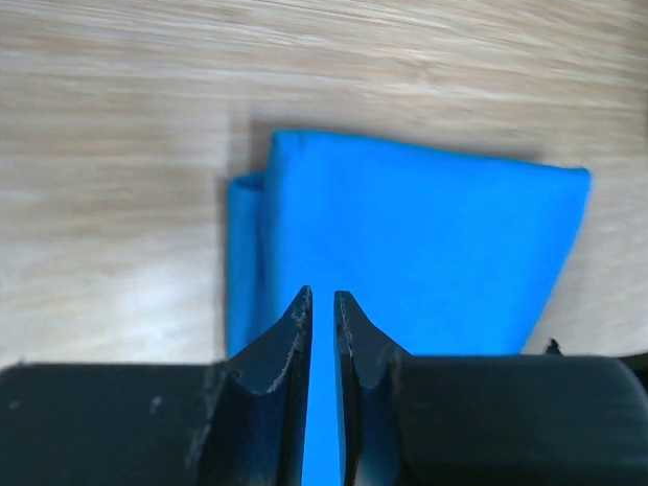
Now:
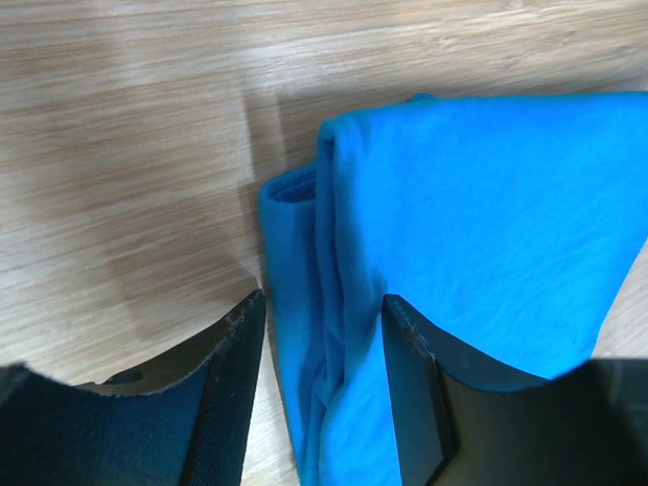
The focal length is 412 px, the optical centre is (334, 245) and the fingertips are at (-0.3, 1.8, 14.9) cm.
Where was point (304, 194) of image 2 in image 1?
[258, 185]
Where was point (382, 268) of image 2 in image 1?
[304, 246]
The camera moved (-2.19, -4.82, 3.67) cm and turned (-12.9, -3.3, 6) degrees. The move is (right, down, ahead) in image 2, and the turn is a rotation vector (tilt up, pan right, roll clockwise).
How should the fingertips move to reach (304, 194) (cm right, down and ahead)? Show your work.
In image 1: (258, 185)
Lens distortion: small
With the camera's turn undone = (258, 185) rotated by (12.9, 3.3, -6) degrees = (268, 94)
Disparity in y = 94 - 194 = -100 px
Pixels from centre = 94 - 245 = -151 px
Depth = (focal length * move down - pixels from centre * move ahead) / disparity = (412 * (-4.82) - (-151) * 3.67) / (-100) = (-1985.84 - (-554.17)) / (-100) = -1431.67 / (-100) = 14.3 cm
Right of the camera = (x - centre x) * depth / focal length = (304 - 334) * 14.3 / 412 = -1.0 cm
Down from the camera = (y - centre y) * depth / focal length = (194 - 245) * 14.3 / 412 = -1.8 cm
From the fingertips = (right, down, depth) - fingertips = (-1.0, -1.8, 14.3) - (-0.3, 1.8, 14.9) = (-0.7, -3.6, -0.6) cm
Is that point where the fingertips would close? no
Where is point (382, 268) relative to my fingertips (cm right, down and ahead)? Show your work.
In image 1: (304, 246)
Lens distortion: small
With the camera's turn undone = (304, 246) rotated by (12.9, 3.3, -6) degrees = (323, 154)
Disparity in y = 154 - 268 = -114 px
Pixels from centre = 154 - 245 = -91 px
Depth = (focal length * move down - pixels from centre * move ahead) / disparity = (412 * (-4.82) - (-91) * 3.67) / (-114) = (-1985.84 - (-333.97)) / (-114) = -1651.87 / (-114) = 14.5 cm
Right of the camera = (x - centre x) * depth / focal length = (382 - 334) * 14.5 / 412 = 1.7 cm
Down from the camera = (y - centre y) * depth / focal length = (268 - 245) * 14.5 / 412 = 0.8 cm
From the fingertips = (right, down, depth) - fingertips = (1.7, 0.8, 14.5) - (-0.3, 1.8, 14.9) = (2.0, -1.0, -0.4) cm
Is that point where the fingertips would close? maybe
